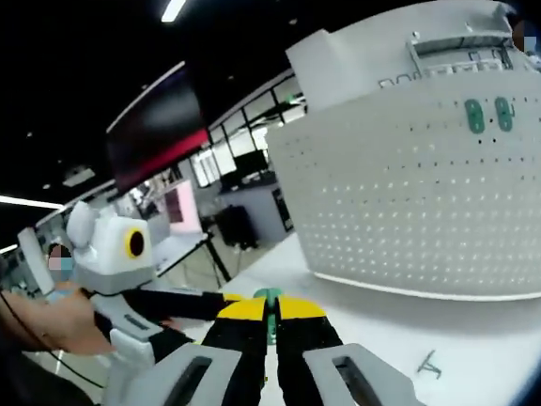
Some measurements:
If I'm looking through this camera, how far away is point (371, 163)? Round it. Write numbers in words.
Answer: Twenty-seven centimetres.
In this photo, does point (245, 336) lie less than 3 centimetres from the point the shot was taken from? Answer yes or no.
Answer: No.
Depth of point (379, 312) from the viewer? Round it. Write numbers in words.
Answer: Thirty centimetres.
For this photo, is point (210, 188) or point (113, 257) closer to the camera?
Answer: Point (113, 257).
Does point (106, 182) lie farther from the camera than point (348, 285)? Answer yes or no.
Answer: Yes.
